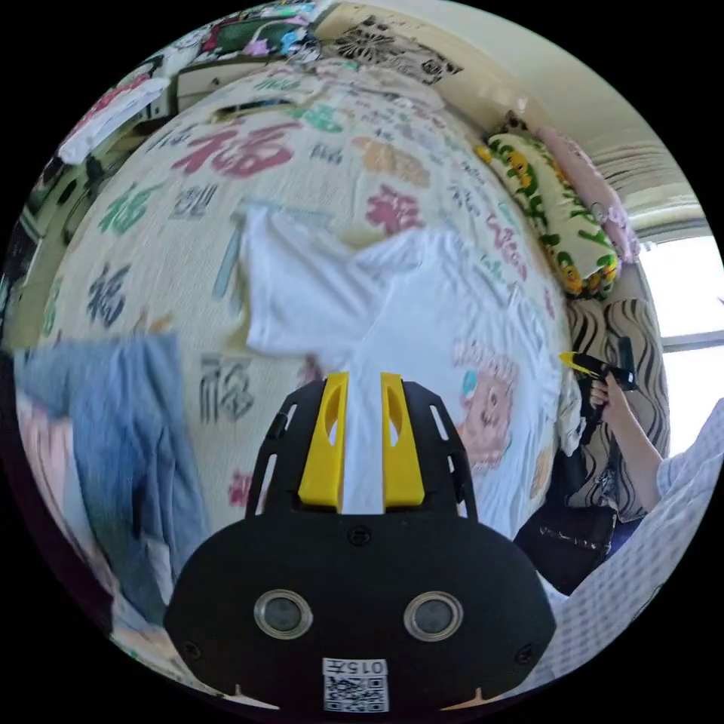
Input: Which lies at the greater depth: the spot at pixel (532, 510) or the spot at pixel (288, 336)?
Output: When the spot at pixel (532, 510) and the spot at pixel (288, 336) are compared by camera distance, the farther is the spot at pixel (532, 510).
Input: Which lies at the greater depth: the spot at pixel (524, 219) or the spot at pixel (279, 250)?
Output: When the spot at pixel (524, 219) and the spot at pixel (279, 250) are compared by camera distance, the farther is the spot at pixel (524, 219).
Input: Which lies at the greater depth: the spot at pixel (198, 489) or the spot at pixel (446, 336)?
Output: When the spot at pixel (198, 489) and the spot at pixel (446, 336) are compared by camera distance, the farther is the spot at pixel (446, 336).
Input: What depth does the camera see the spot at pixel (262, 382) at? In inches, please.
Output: The spot at pixel (262, 382) has a depth from the camera of 10.4 inches.
